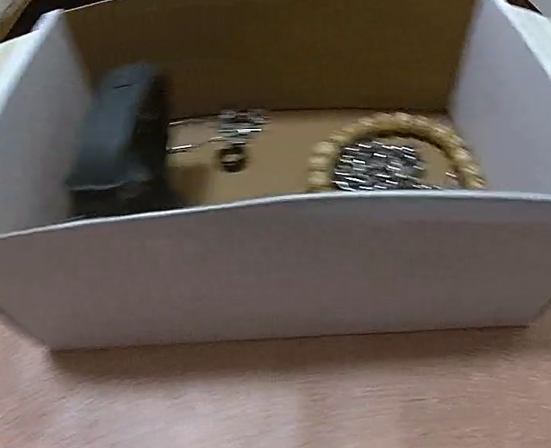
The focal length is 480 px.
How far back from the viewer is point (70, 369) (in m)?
0.15

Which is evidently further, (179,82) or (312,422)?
(179,82)

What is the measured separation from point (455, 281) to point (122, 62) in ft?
0.53

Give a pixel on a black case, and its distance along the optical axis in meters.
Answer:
(120, 139), 0.145 meters

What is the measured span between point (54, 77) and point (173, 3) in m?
0.05

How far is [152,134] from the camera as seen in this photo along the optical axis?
16.4cm

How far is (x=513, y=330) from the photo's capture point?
15.2 cm

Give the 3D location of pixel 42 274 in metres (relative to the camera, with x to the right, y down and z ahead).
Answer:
(-0.060, 0.010, 0.113)

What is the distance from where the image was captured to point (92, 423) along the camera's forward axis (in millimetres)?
139

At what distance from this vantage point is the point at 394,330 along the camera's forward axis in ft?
0.50

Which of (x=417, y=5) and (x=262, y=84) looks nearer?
(x=417, y=5)

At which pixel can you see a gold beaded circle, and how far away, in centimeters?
(394, 163), 19.5 centimeters

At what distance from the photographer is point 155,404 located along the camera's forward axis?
142mm

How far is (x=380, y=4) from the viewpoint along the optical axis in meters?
0.18

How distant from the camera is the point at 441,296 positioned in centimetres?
13.3

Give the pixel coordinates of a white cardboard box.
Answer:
(280, 268)

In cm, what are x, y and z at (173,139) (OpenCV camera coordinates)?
(-4.6, -4.0, 21.4)

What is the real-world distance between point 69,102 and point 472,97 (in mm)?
167

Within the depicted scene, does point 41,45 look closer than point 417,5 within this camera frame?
Yes
